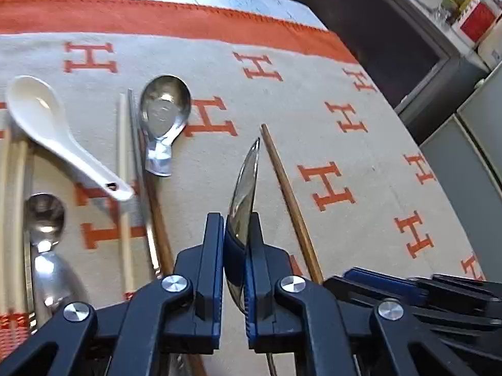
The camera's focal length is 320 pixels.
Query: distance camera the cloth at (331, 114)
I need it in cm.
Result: 33.3
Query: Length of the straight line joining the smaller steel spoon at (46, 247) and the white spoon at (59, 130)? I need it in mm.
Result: 85
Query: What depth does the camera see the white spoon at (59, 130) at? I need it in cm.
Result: 20.0
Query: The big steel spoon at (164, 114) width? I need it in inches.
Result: 1.3
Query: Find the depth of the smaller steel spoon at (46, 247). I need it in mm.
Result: 152
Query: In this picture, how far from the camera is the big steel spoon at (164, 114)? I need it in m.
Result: 0.245
